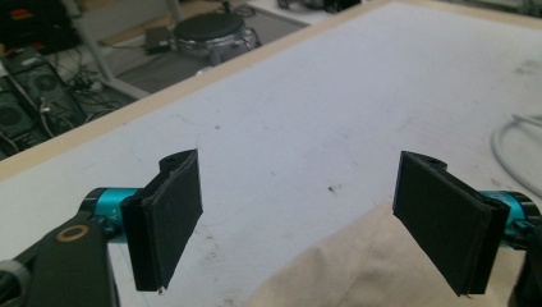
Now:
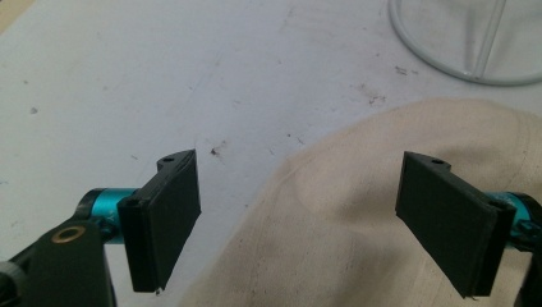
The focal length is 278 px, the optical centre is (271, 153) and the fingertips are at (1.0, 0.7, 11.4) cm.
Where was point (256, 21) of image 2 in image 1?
[381, 119]
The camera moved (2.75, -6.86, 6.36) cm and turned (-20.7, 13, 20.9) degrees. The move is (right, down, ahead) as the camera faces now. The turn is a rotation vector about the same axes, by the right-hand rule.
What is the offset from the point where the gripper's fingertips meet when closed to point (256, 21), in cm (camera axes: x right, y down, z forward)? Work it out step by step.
In image 1: (381, 119)
Lens distortion: small
With the camera's turn undone = (381, 119) rotated by (20.7, -13, -20.9) degrees = (284, -16)
Disparity in y = -16 − 21 = -37 px
Pixels from centre = -16 − 153 = -169 px
Depth = (focal length × move down − pixels from centre × move ahead) / disparity = (278 × (-6.86) − (-169) × 6.36) / (-37) = (-1907.08 − (-1074.84)) / (-37) = -832.24 / (-37) = 22.5 cm
Right of the camera = (x − centre x) × depth / focal length = (256 − 271) × 22.5 / 278 = -1.2 cm
Down from the camera = (y − centre y) × depth / focal length = (21 − 153) × 22.5 / 278 = -10.7 cm
From the fingertips = (right, down, depth) − fingertips = (-1.2, -10.7, 22.5) − (1.0, 0.7, 11.4) = (-2.2, -11.4, 11.1) cm
Between the fingers? no
